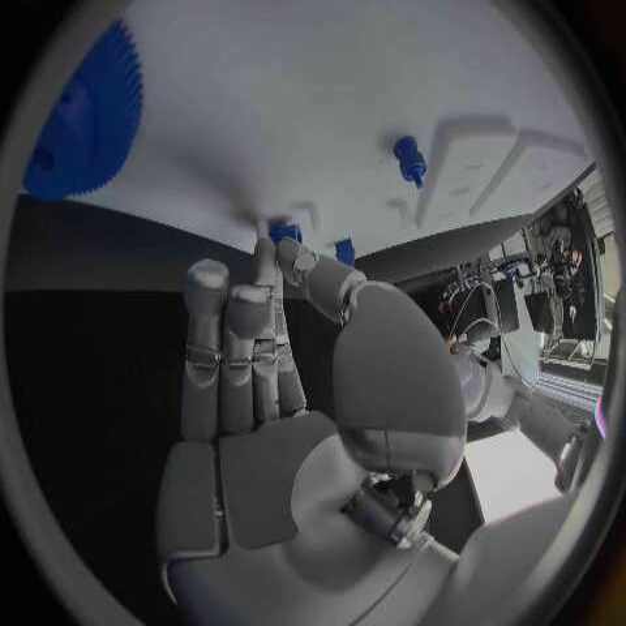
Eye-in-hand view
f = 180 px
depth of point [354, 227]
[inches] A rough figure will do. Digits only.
7

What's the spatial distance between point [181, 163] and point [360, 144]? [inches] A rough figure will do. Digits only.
4

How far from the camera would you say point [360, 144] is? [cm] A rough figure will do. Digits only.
7

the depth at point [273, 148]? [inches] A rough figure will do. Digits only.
3

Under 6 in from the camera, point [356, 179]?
yes

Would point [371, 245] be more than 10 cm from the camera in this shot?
yes

